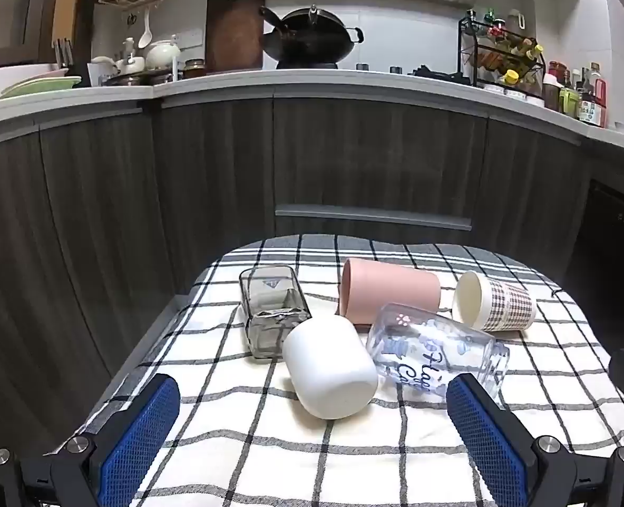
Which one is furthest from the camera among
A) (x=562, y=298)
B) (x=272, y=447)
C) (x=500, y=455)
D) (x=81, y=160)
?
(x=81, y=160)

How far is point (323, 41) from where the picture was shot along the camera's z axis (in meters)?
0.91

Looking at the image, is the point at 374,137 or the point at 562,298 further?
the point at 374,137

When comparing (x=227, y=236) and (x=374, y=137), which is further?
(x=227, y=236)

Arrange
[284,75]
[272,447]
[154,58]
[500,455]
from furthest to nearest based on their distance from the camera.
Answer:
[154,58], [284,75], [272,447], [500,455]

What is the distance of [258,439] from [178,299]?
101.8 cm

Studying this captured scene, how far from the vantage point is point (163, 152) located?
906 millimetres

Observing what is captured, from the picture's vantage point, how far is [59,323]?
1.775ft

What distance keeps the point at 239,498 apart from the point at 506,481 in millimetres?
189

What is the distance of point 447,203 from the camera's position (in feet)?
2.93

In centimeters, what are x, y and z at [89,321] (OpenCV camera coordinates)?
(-55.0, 15.3, 64.7)

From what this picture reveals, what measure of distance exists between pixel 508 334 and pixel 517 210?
0.70m

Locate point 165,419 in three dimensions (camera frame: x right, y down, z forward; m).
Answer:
(-0.049, 0.054, 0.090)

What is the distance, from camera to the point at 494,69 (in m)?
1.09

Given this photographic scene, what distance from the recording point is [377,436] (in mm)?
226

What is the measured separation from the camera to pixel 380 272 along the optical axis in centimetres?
34.2

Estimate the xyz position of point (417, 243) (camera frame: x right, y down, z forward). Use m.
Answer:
(0.320, -0.035, 0.946)

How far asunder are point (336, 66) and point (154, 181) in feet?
2.38

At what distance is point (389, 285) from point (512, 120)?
780mm

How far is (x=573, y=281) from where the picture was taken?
2.718 ft

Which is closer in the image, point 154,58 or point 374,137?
point 374,137

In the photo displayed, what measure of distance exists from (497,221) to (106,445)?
1055mm

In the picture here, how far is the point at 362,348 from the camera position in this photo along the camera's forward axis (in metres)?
0.25
